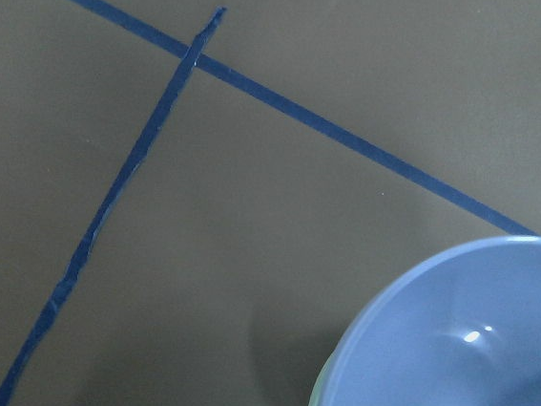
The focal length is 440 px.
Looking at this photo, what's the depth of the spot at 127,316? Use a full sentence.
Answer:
The spot at 127,316 lies at roughly 273 millimeters from the camera.
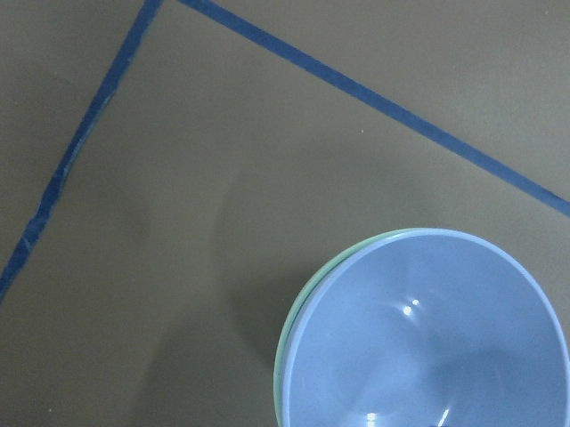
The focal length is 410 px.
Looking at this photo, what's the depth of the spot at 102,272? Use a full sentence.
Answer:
The spot at 102,272 lies at roughly 250 millimeters from the camera.
